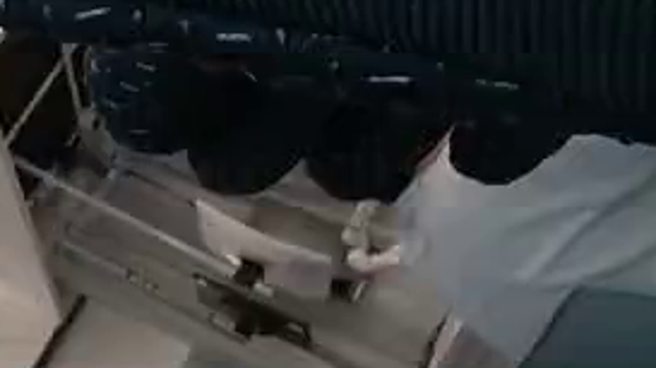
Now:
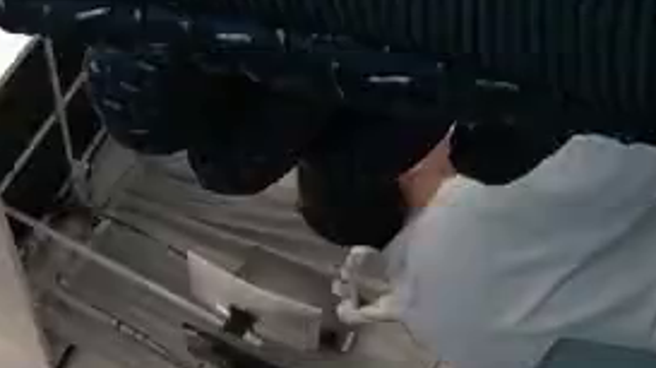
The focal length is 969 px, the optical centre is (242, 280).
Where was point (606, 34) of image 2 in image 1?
on the gripper
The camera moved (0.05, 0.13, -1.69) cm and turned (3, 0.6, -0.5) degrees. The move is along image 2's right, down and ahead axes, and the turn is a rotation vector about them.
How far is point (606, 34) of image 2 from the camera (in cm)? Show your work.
Same point in image 1: it moves with the camera, so can't triangulate
Estimated depth ≈ 6.7 cm
